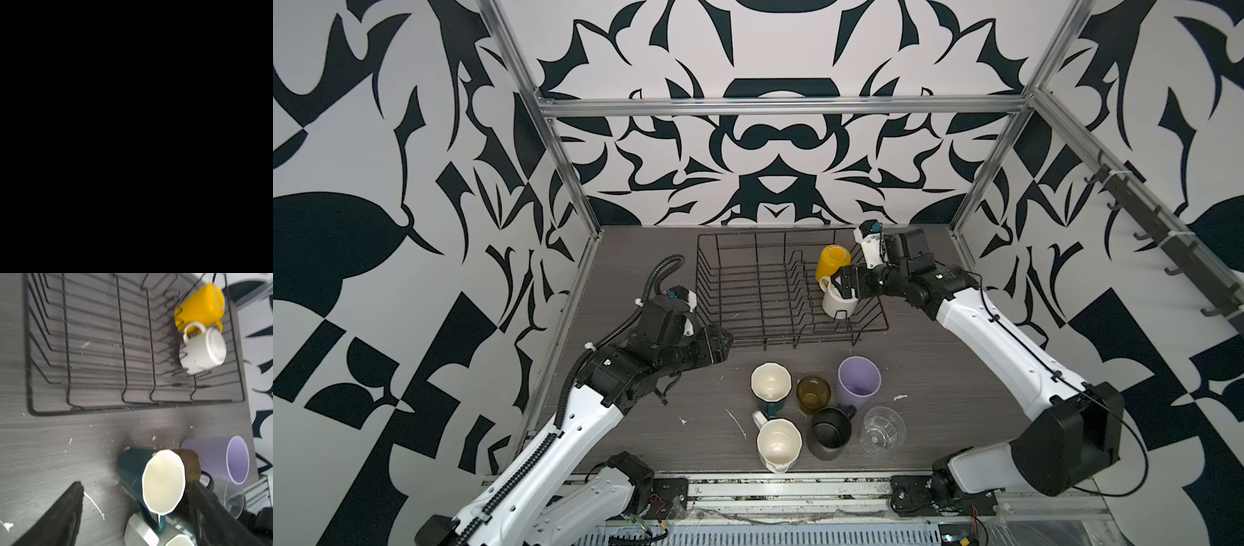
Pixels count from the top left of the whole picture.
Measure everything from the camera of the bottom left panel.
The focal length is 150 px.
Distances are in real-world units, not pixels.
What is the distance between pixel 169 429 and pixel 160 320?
27.3cm

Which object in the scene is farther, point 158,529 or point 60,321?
point 60,321

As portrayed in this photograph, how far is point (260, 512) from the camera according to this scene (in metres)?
0.414

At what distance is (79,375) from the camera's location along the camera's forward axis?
0.282 m

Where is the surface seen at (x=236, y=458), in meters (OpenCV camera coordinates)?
(0.225, 0.103, 0.350)

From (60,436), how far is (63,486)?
78mm

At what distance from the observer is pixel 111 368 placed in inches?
12.52

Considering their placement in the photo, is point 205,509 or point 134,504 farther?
point 134,504

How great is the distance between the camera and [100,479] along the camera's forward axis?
0.291 meters

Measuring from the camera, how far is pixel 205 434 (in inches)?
18.43

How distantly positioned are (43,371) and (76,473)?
0.567ft

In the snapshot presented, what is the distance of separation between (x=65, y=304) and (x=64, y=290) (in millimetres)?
28

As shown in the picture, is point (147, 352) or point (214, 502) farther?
point (147, 352)

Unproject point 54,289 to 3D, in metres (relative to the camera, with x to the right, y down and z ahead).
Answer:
(-0.148, -0.202, 0.265)

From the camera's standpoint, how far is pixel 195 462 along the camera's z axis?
12.63 inches

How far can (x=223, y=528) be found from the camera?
0.063 m

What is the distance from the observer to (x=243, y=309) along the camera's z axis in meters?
0.720
